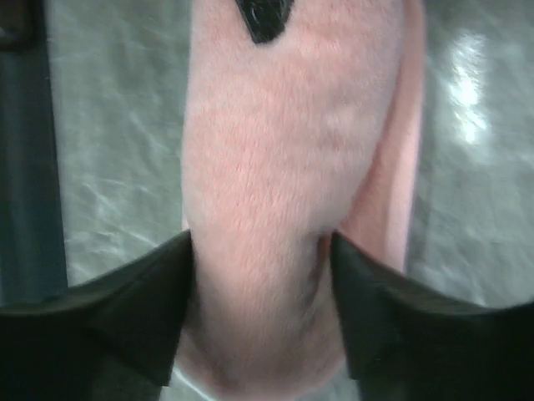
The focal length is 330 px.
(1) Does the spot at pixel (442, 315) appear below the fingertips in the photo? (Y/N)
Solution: Y
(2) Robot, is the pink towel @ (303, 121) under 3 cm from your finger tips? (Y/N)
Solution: N
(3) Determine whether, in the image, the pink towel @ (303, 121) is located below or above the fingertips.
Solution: above
